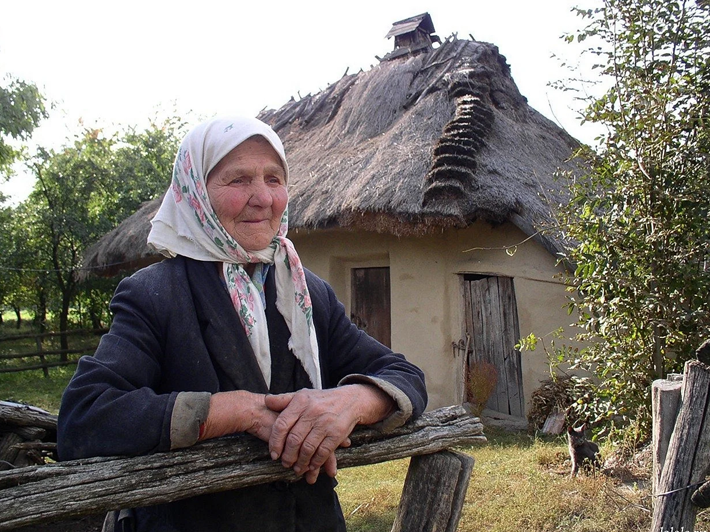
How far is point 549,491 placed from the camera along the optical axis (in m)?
3.66

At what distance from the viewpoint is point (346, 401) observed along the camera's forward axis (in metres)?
1.14

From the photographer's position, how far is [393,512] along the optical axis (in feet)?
12.4

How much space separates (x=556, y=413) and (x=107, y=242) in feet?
27.2

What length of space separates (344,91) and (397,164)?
390 centimetres

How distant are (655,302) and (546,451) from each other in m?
1.67

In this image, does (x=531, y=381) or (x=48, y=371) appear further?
(x=48, y=371)

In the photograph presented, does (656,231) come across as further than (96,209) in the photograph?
No

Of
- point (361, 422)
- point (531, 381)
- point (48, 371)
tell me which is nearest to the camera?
point (361, 422)

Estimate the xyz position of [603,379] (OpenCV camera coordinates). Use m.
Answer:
(1.74, 0.79, 4.15)

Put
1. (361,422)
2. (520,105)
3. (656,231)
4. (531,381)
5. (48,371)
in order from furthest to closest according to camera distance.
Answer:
(48,371)
(520,105)
(531,381)
(656,231)
(361,422)

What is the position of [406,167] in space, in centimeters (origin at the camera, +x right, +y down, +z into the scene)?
(55, -105, 638)

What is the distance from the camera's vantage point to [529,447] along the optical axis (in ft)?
16.2

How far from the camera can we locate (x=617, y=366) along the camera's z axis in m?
3.80

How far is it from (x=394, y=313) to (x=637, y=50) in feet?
12.1

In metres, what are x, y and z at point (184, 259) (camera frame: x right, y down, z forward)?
(-0.38, -0.01, 1.31)

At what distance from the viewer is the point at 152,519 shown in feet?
3.98

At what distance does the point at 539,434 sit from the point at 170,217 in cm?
486

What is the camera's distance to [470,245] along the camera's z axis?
6.26m

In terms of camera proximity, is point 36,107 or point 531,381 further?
point 36,107

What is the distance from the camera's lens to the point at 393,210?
19.4 feet

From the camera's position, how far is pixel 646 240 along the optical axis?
3.42 meters

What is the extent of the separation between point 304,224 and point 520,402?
9.83 ft
